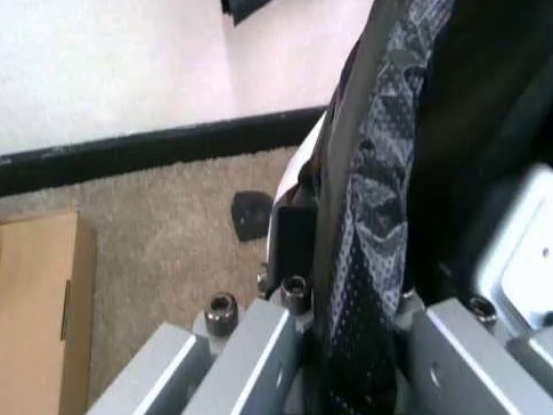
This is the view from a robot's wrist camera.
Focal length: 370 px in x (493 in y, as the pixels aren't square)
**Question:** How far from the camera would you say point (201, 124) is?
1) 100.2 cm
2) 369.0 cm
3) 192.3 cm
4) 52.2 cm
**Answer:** 4

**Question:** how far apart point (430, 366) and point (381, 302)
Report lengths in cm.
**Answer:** 1.5 cm

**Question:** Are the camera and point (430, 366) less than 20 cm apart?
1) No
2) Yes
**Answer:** 2

